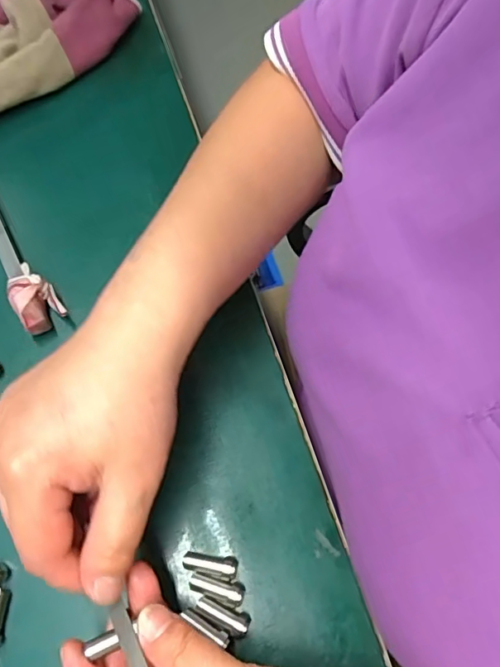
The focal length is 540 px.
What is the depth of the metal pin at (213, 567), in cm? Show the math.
Endpoints: (182, 562), (237, 569)
Actual size ≈ 2.8 cm
Size in the image = √((237 − 182)² + (569 − 562)²) = 55 px
Depth = focal length × actual size ÷ size in the image = 540 × 2.8 ÷ 55 = 27.5 cm
